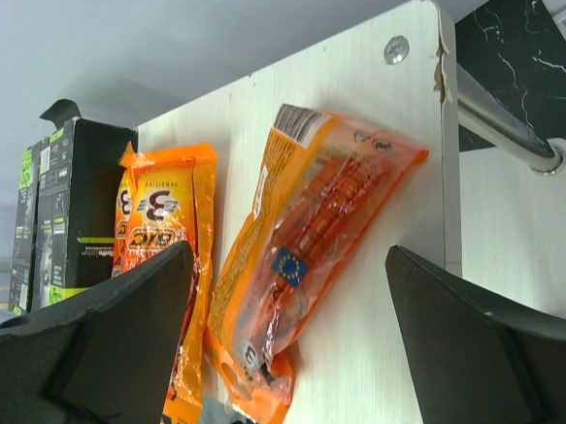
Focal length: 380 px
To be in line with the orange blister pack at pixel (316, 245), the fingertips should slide 1.3 cm right.
